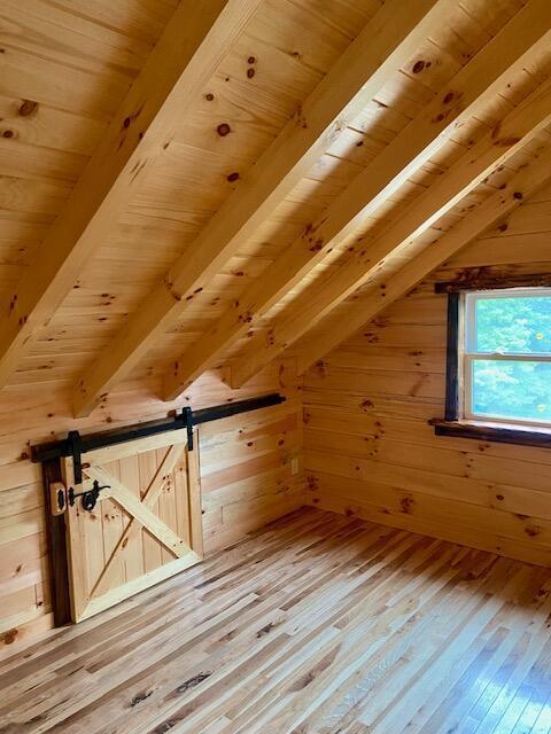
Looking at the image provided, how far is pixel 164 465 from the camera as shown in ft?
10.4

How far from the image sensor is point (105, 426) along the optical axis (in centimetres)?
289

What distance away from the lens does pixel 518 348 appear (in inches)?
127

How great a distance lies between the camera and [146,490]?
3.09 m

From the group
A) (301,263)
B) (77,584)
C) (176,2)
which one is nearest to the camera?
(176,2)

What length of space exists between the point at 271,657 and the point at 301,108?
7.32ft

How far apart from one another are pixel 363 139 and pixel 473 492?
2.41m

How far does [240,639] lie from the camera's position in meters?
2.62

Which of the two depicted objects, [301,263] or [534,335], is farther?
[534,335]

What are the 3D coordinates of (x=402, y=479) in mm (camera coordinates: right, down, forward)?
(863, 770, 3764)

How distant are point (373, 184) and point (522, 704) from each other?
2063 millimetres

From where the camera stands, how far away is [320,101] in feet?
5.04

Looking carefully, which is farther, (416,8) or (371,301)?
(371,301)

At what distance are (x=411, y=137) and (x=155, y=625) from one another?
8.14 ft

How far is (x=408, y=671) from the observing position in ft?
7.75

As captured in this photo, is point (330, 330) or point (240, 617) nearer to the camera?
point (240, 617)

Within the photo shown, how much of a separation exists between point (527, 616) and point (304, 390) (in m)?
2.06

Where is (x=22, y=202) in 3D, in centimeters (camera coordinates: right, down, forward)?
(-68, -44, 148)

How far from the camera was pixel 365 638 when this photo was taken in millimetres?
2604

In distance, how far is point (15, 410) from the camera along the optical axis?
2.52m

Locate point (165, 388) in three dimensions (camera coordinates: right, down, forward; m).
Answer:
(-0.61, 0.12, 3.09)

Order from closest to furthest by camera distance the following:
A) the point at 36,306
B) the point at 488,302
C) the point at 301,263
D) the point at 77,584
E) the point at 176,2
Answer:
1. the point at 176,2
2. the point at 36,306
3. the point at 301,263
4. the point at 77,584
5. the point at 488,302

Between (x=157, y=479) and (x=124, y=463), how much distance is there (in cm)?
25
